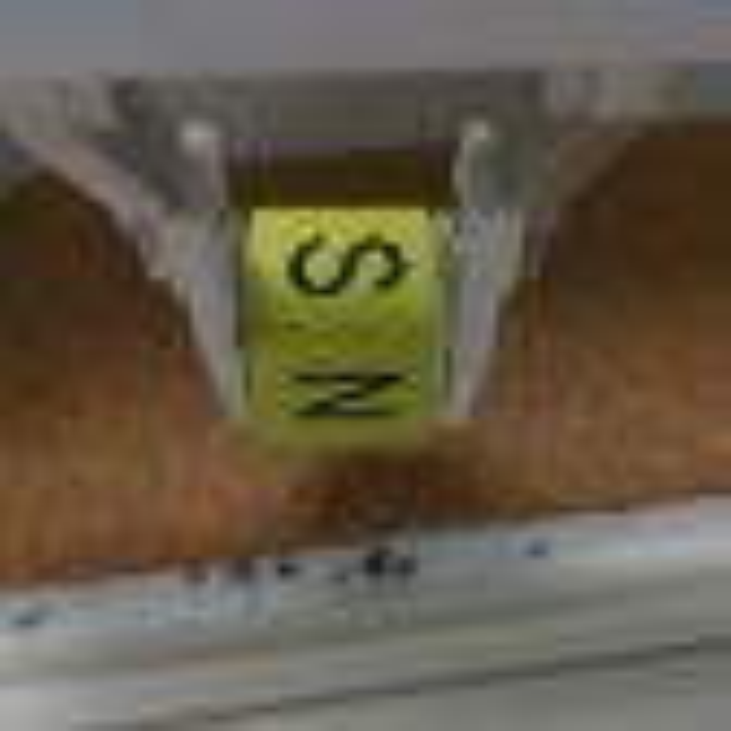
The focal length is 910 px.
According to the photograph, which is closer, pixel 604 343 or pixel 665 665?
pixel 665 665

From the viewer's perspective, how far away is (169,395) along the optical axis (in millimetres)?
260

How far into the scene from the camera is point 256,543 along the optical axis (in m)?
0.20

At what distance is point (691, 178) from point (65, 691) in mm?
331

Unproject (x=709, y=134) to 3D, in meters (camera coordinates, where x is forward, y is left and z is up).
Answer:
(0.453, -0.164, 0.114)

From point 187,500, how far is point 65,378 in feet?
0.25

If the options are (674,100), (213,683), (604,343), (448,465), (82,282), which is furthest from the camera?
(674,100)

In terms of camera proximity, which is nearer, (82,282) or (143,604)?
(143,604)

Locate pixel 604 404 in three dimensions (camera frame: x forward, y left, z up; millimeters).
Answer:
(247, -62, -10)

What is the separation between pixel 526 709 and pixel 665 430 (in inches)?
3.45

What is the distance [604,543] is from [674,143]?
0.956 ft

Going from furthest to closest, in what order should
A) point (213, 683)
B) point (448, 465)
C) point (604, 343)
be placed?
point (604, 343) → point (448, 465) → point (213, 683)

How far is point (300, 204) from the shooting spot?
0.41 m

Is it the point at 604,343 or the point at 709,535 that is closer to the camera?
the point at 709,535

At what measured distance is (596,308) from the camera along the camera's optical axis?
0.974ft

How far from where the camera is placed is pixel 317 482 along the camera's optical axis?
22.2cm

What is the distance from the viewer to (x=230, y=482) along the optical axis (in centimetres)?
22.4

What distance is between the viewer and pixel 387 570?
208 mm

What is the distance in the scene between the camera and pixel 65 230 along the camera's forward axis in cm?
38.0

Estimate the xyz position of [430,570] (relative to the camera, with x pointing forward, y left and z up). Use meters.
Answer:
(0.208, -0.013, -0.046)

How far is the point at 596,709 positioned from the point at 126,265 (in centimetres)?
24.0

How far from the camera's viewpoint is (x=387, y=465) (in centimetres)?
22.7
